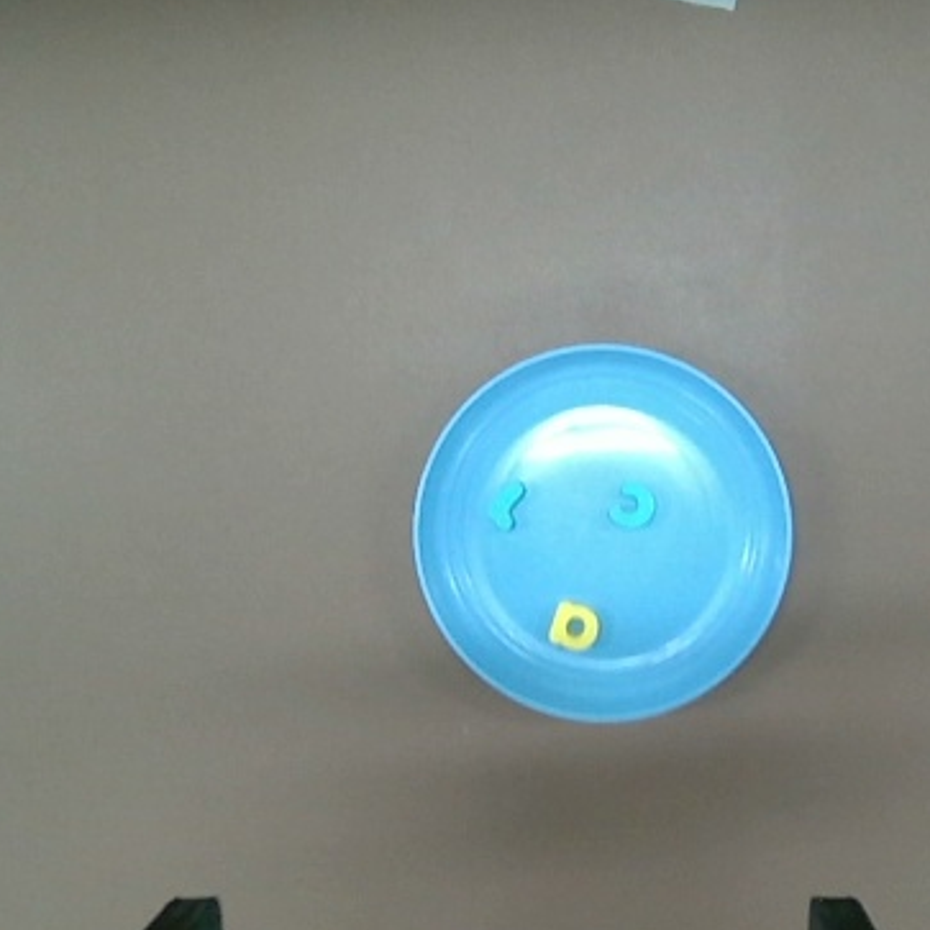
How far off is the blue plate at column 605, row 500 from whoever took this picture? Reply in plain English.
The blue plate at column 605, row 500 has a depth from the camera of 53.5cm.
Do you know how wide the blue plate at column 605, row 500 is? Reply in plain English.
The blue plate at column 605, row 500 measures 19.7cm across.
